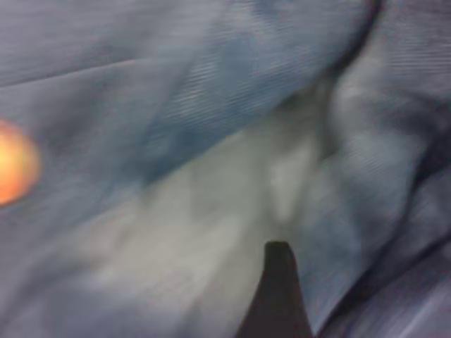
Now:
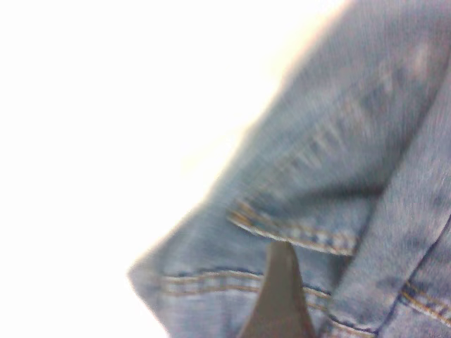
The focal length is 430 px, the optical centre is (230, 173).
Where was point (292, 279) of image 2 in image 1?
on the gripper
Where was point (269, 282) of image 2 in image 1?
on the gripper
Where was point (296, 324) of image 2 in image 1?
on the gripper
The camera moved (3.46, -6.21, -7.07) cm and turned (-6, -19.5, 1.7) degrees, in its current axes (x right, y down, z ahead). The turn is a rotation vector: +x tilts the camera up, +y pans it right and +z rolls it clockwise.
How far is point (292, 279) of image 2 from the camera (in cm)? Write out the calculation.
Same point in image 1: it moves with the camera, so can't triangulate
Estimated depth ≈ 10.3 cm
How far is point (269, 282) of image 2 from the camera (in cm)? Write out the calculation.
Same point in image 1: it moves with the camera, so can't triangulate
Estimated depth ≈ 10.4 cm
